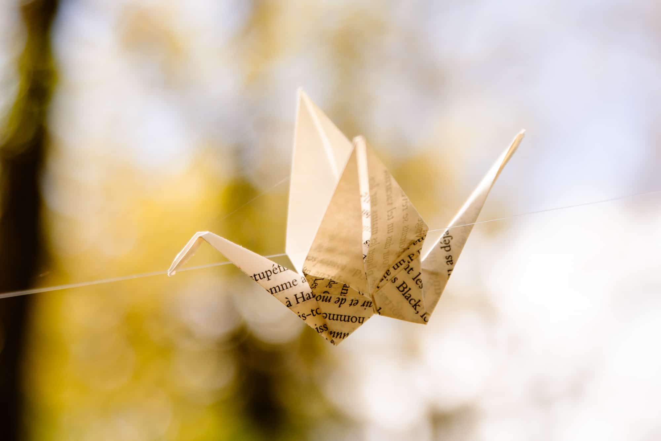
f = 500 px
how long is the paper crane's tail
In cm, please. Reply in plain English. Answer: 5.9 cm, roughly.
